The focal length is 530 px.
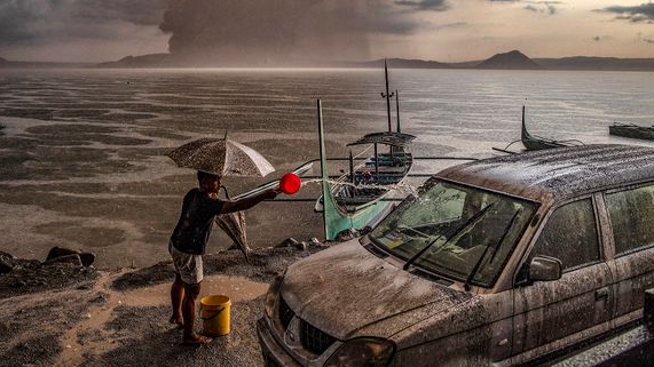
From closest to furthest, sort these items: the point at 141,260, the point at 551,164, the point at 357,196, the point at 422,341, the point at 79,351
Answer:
the point at 422,341, the point at 551,164, the point at 79,351, the point at 141,260, the point at 357,196

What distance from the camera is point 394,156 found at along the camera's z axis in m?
25.3

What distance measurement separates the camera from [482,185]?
4.69 meters

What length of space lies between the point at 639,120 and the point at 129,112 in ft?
219

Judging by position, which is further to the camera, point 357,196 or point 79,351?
point 357,196

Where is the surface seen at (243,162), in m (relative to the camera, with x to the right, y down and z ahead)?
(-0.90, -0.22, 5.72)

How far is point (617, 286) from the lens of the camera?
14.5 feet

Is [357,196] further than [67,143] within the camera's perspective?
No

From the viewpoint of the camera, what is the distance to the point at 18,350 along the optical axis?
601 centimetres

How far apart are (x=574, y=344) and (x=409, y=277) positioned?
4.77ft

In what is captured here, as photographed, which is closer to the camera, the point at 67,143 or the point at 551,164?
the point at 551,164

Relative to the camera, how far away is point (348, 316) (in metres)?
3.79

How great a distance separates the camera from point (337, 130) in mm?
51266

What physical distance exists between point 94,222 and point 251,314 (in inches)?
580

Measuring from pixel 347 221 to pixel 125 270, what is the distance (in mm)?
6558

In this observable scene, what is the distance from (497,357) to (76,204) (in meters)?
21.8

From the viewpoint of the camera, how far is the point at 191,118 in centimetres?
6284

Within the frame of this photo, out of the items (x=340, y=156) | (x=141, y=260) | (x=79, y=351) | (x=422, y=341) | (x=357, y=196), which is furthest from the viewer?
(x=340, y=156)

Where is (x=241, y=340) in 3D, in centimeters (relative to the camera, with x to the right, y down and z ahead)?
(-100, 184, 625)

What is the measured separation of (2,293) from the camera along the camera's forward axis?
779 centimetres

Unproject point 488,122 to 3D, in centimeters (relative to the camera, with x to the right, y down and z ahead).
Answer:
(1979, -744, 6469)

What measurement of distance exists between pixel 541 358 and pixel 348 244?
198cm

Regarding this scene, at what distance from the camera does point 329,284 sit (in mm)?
4268
